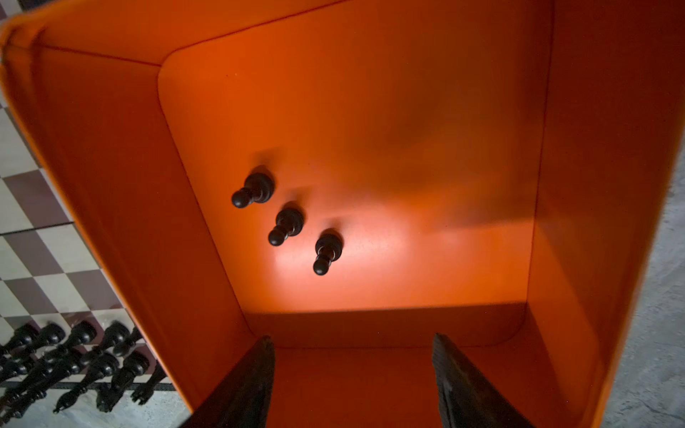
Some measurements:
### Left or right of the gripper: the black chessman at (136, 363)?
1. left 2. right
1.

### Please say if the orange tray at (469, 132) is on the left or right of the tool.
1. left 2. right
2.

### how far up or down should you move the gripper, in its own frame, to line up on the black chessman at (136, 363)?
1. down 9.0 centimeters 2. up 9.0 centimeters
1.

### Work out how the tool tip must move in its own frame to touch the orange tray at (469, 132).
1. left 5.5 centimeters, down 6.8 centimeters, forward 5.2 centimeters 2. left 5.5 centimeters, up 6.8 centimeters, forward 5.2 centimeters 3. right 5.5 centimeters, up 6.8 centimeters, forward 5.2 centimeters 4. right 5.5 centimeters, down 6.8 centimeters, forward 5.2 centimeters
3.

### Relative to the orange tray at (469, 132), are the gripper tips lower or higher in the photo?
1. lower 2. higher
1.

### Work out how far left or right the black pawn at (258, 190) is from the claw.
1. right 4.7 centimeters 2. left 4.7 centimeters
2.

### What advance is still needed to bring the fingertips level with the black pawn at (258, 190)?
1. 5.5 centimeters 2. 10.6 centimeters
1.

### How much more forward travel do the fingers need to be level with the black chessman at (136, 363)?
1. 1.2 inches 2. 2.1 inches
2.

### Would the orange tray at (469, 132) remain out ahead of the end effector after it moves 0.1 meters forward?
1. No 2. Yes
1.

